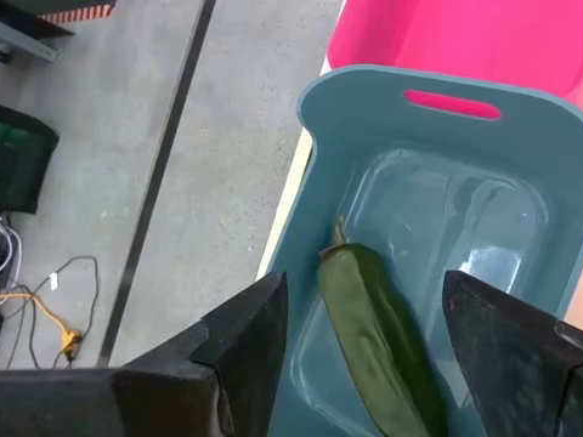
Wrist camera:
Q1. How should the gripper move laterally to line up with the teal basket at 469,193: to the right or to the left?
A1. Right

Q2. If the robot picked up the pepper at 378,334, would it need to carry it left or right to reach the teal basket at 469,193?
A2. Right

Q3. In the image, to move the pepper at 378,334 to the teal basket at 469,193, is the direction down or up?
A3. Up

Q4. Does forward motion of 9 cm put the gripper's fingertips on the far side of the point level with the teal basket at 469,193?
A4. No

